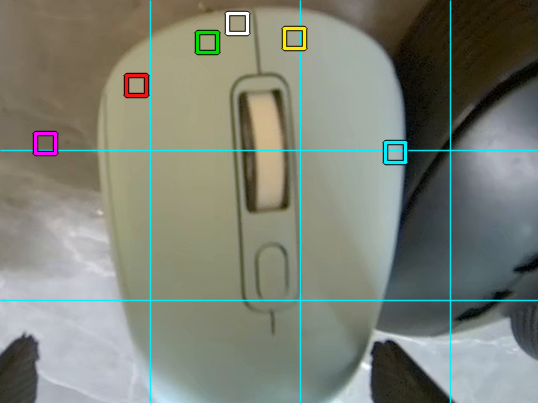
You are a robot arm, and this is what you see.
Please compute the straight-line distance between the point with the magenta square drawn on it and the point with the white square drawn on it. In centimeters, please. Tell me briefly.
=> That's roughly 5.2 centimeters.
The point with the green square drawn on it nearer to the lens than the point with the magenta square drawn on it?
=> Yes
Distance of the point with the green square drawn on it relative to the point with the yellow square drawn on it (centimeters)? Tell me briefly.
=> 1.5 centimeters or so.
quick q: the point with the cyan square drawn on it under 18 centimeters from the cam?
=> Yes
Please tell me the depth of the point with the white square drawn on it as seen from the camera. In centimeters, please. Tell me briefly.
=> Depth: 6.9 centimeters.
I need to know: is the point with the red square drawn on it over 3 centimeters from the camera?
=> Yes
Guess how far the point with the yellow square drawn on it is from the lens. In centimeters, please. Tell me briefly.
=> 7.2 centimeters from the camera.
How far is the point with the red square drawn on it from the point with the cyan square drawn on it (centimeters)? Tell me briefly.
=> Just about 4.9 centimeters.
